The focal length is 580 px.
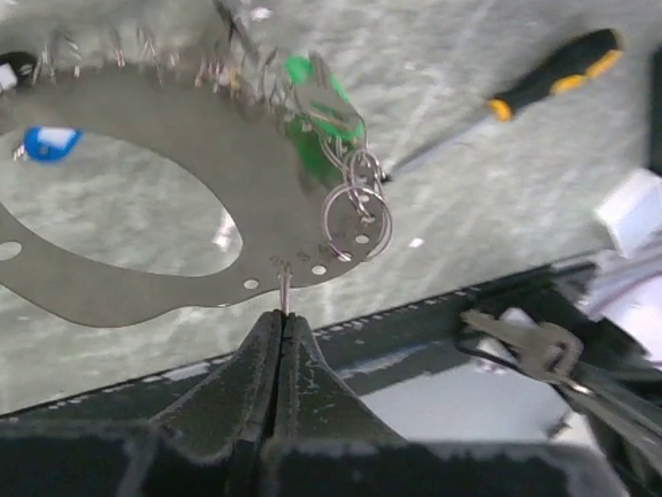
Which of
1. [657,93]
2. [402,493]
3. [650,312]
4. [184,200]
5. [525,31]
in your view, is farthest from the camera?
[650,312]

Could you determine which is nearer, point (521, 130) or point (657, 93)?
point (521, 130)

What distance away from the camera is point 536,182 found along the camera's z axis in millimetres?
520

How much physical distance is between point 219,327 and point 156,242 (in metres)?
0.101

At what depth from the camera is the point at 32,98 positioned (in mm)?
257

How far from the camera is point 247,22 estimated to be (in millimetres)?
293

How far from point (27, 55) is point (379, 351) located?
0.402 meters

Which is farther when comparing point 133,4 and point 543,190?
point 543,190

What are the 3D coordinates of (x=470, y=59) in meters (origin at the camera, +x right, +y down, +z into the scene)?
(0.092, -0.125, 0.388)

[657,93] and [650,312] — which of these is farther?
[650,312]

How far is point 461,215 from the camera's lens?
0.491 m

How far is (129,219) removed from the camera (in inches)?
12.90

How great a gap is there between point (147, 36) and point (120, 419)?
28.3 cm

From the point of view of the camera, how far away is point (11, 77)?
24.5 cm

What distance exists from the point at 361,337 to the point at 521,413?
478mm

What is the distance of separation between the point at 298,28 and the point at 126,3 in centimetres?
9.1

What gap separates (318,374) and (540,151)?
1.456 feet

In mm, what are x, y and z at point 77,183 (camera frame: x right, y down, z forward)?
(-132, -34, 297)

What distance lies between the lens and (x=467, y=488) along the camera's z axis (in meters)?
0.032

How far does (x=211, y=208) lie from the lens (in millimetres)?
354

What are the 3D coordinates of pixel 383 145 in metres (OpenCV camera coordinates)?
(0.035, -0.069, 0.395)

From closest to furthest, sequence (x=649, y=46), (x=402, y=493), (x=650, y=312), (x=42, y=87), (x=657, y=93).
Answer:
(x=402, y=493)
(x=42, y=87)
(x=649, y=46)
(x=657, y=93)
(x=650, y=312)

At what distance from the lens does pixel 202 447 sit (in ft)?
0.224
